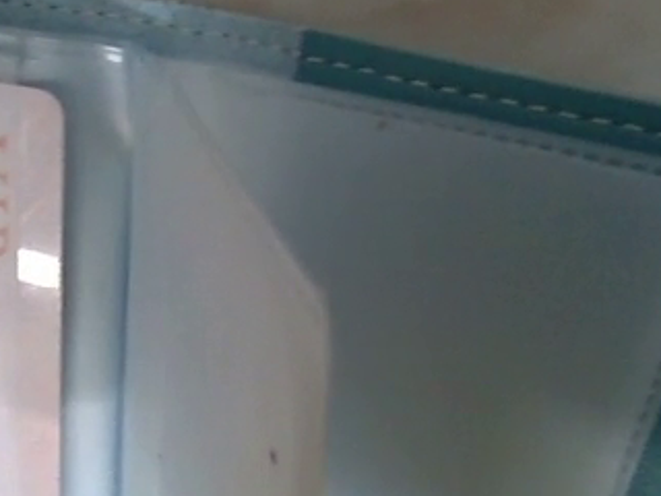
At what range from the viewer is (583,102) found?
0.300 feet

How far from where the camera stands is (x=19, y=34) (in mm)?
93

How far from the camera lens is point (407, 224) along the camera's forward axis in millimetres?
90

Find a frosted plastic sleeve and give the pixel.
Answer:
(246, 401)

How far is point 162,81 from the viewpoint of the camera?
0.094m

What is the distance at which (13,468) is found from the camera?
11.3 centimetres

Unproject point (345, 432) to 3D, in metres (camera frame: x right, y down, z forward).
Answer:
(0.002, 0.025, 0.109)

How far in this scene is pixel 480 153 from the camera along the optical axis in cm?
9.1

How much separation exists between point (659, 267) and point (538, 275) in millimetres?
13

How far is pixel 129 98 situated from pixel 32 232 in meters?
0.021

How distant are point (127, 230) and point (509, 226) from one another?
4.6cm

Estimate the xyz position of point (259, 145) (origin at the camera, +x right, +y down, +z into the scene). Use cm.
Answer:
(-0.8, -1.1, 8.9)

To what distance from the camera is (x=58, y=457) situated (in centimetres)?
11.1

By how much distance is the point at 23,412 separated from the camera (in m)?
0.109

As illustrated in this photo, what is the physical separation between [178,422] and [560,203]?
5.1 cm
